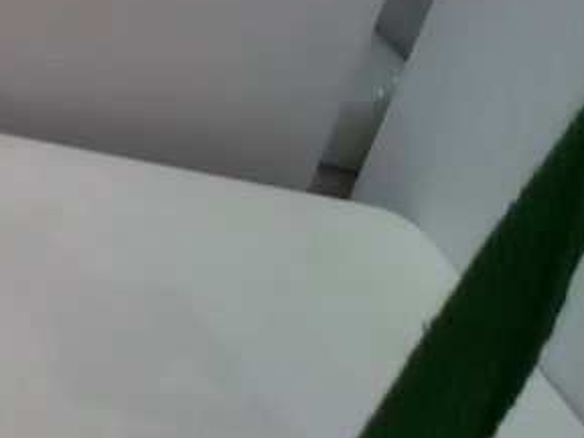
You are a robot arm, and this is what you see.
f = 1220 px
The estimated depth of pixel (293, 386) from the camera is 21.8 inches.
Of pixel (351, 155) and pixel (189, 432), the one with the larger depth is pixel (351, 155).
The camera sees pixel (110, 317) at a depth of 21.8 inches.
The camera is separated from pixel (345, 359) by 23.3 inches.
